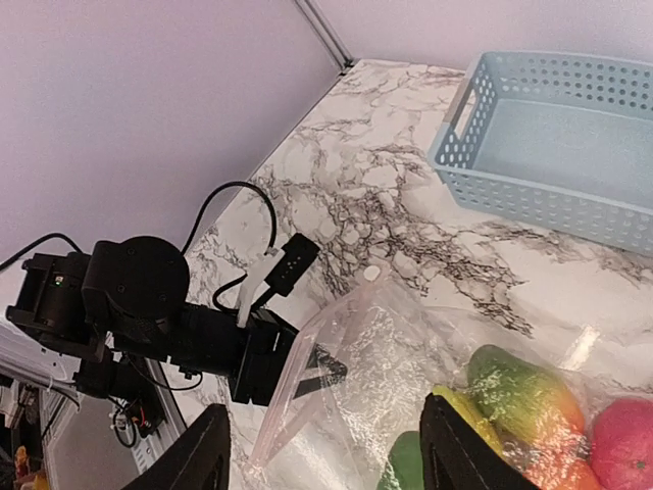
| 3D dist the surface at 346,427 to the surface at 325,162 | 0.39 meters. |
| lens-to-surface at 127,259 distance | 0.20 meters. |
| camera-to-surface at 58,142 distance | 0.48 meters. |
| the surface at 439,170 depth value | 0.34 meters. |
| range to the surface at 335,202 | 0.51 meters. |
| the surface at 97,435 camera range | 0.55 meters. |
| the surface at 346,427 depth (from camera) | 0.33 meters. |
